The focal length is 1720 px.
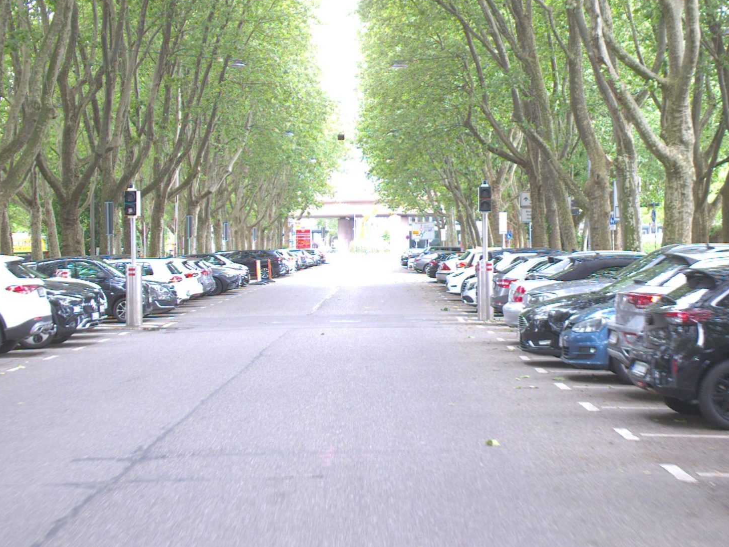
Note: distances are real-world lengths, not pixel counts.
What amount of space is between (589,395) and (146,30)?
187ft

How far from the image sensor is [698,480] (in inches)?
445

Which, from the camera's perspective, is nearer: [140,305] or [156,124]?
[140,305]

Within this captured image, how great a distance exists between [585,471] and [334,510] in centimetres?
248

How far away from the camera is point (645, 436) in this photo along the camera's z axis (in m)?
13.9

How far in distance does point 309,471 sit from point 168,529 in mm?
2464

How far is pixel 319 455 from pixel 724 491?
10.9ft

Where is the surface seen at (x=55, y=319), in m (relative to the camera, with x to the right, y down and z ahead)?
(-4.89, 0.72, 27.23)

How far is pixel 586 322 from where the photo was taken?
19.9 m

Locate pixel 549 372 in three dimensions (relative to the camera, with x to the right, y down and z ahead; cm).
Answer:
(226, 120, 2091)

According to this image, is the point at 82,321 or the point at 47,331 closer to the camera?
the point at 47,331

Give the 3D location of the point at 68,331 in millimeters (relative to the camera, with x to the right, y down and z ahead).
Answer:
(-4763, 925, 27721)

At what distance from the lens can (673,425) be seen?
14839 mm

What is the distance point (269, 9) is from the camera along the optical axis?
251 feet

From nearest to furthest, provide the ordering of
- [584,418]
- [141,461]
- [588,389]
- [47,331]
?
[141,461] < [584,418] < [588,389] < [47,331]

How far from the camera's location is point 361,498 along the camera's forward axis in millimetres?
10386

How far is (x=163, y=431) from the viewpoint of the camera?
14.6 metres

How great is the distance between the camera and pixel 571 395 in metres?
17.9

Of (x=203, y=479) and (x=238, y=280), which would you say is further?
(x=238, y=280)

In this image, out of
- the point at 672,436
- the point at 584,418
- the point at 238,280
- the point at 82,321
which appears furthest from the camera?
the point at 238,280

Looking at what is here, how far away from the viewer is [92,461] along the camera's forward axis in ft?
41.8

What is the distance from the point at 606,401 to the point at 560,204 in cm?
6019

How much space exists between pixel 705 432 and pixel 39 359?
13902 mm
